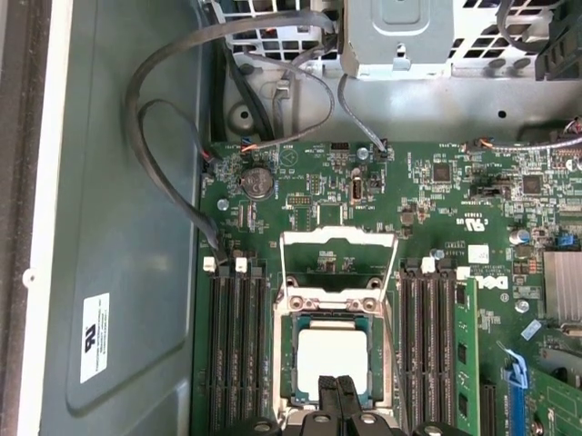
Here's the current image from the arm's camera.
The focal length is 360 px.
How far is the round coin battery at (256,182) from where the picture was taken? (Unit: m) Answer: 0.241m
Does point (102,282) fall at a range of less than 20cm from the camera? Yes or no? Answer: Yes
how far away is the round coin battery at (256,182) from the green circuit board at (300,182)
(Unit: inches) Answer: 1.2in
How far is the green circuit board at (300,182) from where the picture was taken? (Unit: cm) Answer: 24.6cm
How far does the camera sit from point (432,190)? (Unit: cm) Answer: 24.0cm
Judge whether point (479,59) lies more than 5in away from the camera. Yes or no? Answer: Yes
